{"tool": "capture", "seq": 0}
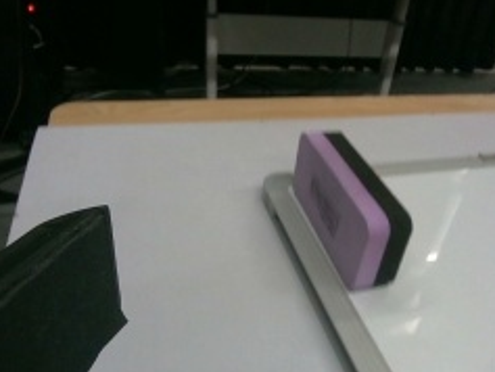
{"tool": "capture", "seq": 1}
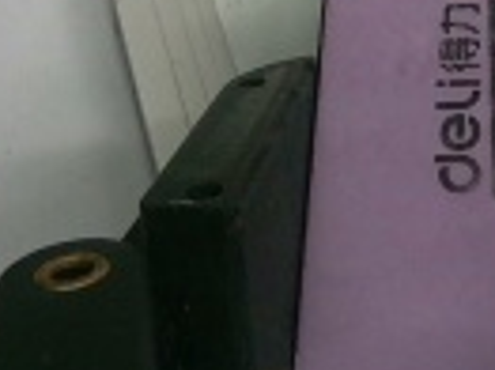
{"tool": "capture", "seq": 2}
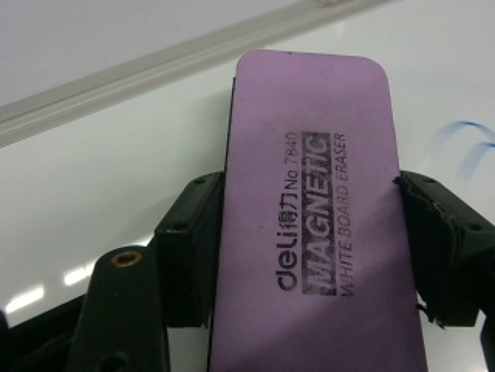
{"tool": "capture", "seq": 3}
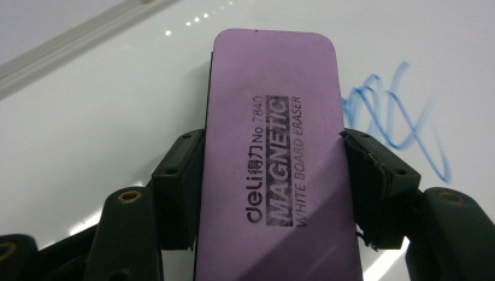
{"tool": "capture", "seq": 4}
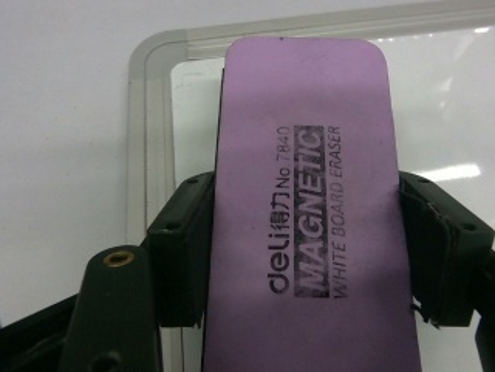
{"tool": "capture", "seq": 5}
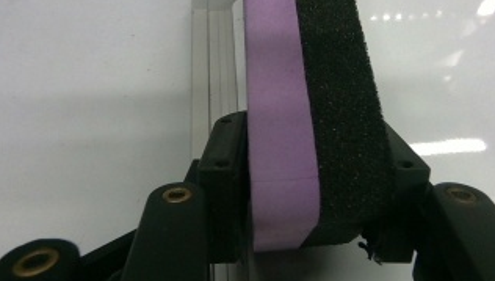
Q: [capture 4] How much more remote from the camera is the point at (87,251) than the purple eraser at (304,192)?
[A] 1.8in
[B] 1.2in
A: [A] 1.8in
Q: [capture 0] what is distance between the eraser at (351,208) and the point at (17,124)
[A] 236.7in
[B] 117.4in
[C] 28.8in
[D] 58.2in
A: [D] 58.2in
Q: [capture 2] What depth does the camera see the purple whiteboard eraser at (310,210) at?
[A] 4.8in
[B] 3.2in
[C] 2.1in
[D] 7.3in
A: [B] 3.2in
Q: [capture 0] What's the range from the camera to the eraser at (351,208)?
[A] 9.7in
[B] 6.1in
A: [A] 9.7in
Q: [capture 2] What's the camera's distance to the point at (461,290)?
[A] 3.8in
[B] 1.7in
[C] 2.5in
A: [C] 2.5in
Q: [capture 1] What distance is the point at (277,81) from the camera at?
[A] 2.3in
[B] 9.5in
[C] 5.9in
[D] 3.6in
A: [D] 3.6in
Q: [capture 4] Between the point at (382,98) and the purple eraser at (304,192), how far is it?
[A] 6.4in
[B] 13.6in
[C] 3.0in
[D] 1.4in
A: [D] 1.4in
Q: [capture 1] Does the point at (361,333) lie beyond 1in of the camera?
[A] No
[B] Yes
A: [B] Yes
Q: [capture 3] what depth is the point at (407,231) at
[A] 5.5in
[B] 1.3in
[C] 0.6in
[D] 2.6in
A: [D] 2.6in
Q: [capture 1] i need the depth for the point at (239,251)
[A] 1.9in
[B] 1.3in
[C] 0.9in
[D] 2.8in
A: [D] 2.8in
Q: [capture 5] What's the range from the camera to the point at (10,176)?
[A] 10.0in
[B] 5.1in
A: [B] 5.1in
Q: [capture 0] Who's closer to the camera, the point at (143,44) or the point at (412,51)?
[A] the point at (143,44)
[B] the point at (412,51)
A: [A] the point at (143,44)
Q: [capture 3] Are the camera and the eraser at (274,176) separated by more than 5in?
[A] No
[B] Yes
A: [A] No
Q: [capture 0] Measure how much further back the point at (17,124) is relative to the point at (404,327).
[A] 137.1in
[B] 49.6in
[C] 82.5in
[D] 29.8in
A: [B] 49.6in
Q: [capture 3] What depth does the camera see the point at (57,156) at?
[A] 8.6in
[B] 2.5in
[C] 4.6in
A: [C] 4.6in
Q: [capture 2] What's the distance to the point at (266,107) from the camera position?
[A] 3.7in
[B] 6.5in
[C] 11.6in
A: [A] 3.7in
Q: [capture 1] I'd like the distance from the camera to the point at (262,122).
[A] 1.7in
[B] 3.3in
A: [B] 3.3in
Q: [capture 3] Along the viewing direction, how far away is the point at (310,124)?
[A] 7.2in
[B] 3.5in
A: [B] 3.5in
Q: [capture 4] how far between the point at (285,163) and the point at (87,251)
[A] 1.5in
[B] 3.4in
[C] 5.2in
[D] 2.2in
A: [B] 3.4in
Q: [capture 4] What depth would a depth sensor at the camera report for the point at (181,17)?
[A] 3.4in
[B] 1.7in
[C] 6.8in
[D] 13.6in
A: [C] 6.8in
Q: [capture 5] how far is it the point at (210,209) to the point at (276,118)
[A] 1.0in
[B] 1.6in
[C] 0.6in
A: [A] 1.0in
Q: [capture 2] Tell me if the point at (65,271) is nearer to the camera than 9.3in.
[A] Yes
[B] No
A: [A] Yes
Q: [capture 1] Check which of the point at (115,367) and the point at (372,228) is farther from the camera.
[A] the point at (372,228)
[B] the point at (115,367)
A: [A] the point at (372,228)
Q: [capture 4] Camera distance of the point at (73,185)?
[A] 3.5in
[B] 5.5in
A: [B] 5.5in
